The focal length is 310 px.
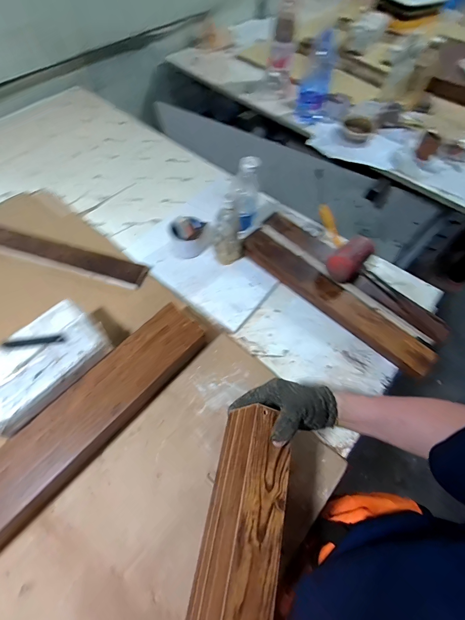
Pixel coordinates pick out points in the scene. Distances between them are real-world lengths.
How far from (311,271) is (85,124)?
0.841m

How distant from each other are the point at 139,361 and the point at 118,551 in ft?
0.886

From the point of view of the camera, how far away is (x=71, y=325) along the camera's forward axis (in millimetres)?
517

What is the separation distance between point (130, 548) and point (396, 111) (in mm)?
1334

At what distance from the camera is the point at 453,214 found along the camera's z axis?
929 millimetres

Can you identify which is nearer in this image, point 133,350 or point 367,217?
point 133,350

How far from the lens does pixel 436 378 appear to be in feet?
4.939

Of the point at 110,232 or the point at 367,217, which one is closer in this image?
the point at 110,232

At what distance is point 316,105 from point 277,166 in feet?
1.012

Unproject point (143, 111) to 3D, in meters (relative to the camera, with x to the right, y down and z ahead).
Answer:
(-0.390, -0.870, 1.359)

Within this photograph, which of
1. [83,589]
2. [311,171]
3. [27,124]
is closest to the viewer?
[83,589]

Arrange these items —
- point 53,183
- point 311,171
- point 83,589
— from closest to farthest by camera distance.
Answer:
1. point 83,589
2. point 53,183
3. point 311,171

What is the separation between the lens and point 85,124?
3.166ft

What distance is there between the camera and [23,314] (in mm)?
635

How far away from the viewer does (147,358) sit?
0.524m

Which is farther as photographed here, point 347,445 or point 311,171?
point 311,171

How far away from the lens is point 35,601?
16.42 inches

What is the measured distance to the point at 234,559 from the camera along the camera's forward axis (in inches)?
12.94

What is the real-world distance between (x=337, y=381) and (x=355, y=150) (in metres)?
0.798

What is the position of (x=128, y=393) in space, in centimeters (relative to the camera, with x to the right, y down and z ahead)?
(-16.7, 13.3, 49.7)

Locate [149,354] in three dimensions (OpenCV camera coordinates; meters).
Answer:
(-0.141, 0.076, 0.526)

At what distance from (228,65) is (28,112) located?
0.797 metres

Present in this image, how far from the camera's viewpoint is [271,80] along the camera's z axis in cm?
110.7
